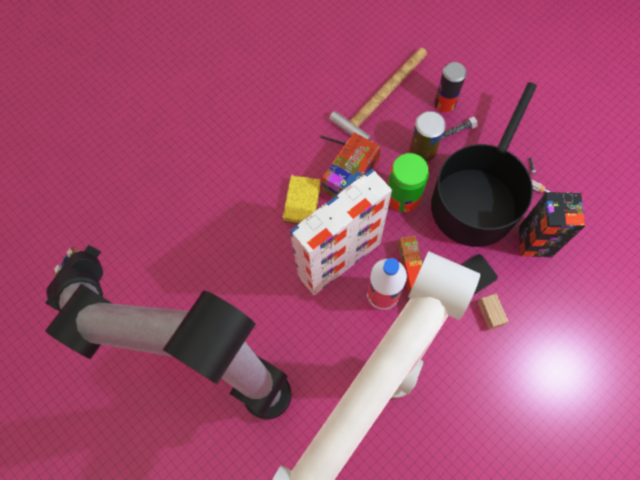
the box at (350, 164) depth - 1.3 meters
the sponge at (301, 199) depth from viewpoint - 1.4 meters
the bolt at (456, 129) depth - 1.4 meters
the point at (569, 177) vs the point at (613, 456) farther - the point at (569, 177)
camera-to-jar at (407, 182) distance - 1.2 meters
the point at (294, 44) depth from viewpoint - 1.5 meters
